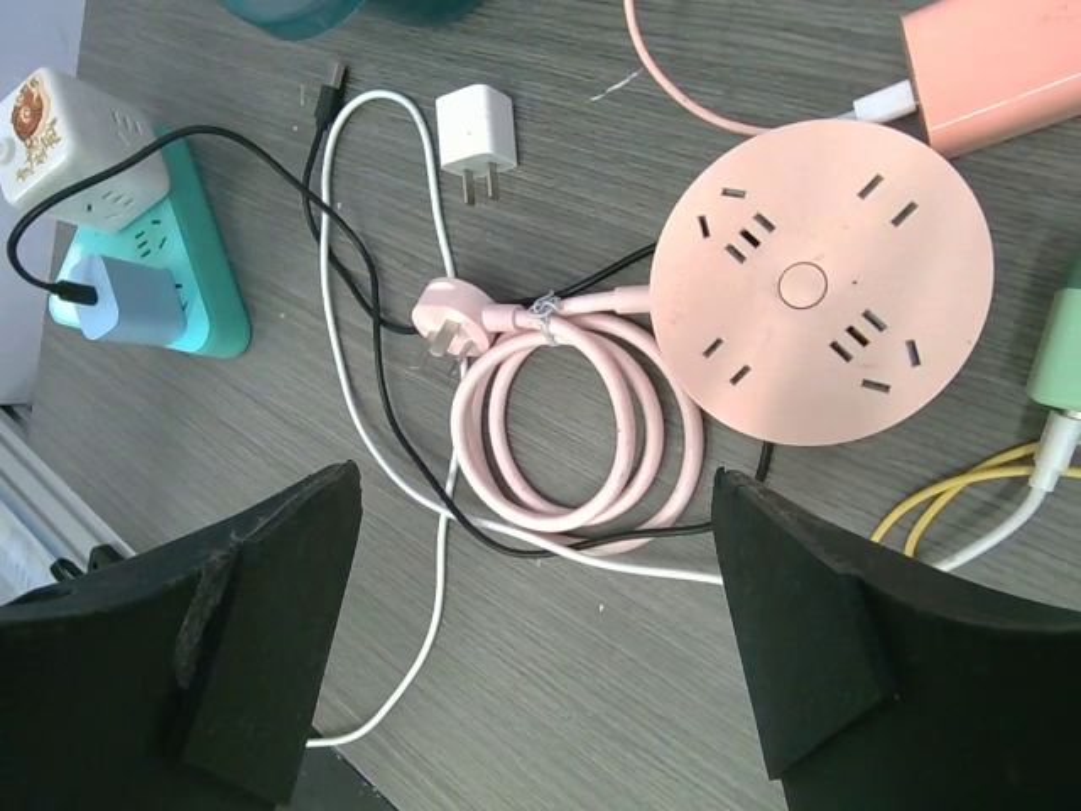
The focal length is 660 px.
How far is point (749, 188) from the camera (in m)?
0.209
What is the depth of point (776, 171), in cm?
20.5
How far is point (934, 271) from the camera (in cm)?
18.6
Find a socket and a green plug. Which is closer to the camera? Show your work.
Socket: at (823, 274), depth ≈ 20.0 cm
Green plug: at (1053, 379), depth ≈ 17.8 cm
Compare the depths: 17.8 < 20.0
Closer to the camera: green plug
